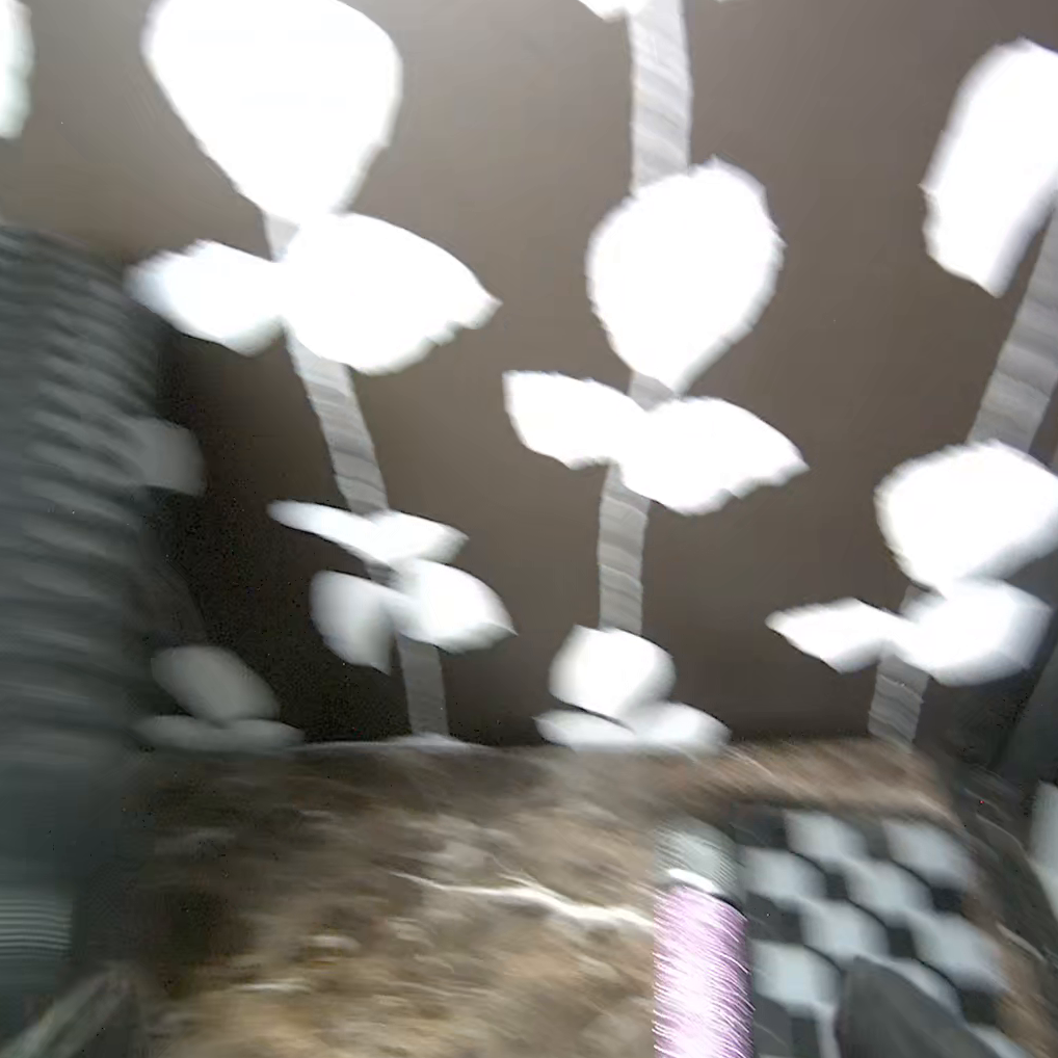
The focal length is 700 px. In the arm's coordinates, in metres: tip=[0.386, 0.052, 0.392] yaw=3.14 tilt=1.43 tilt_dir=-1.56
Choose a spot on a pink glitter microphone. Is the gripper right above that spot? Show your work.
Pink glitter microphone: at (704, 1042)
Where the gripper would land: below the image
Gap right in the image ≈ 0.091 m
Gap up in the image ≈ 0.146 m
Image right, in the arm's axes = (cos(yaw), sin(yaw)) = (cos(3.14), sin(3.14)) = (-1.000, 0.002)
Image up, in the arm's axes = (-sin(yaw), cos(yaw)) = (-0.002, -1.000)
Move = gap right × image right + gap up × image up = 0.091 × (-1.000, 0.002) + 0.146 × (-0.002, -1.000) = (-0.091, -0.146) m
Goal = tip + move = (0.386, 0.052) + (-0.091, -0.146) = (0.295, -0.094) m
Length of the move = √((-0.091)² + (-0.146)²) = 0.172 m
Lined up (within 0.02 m)? 0.172 ≥ 0.02, so no
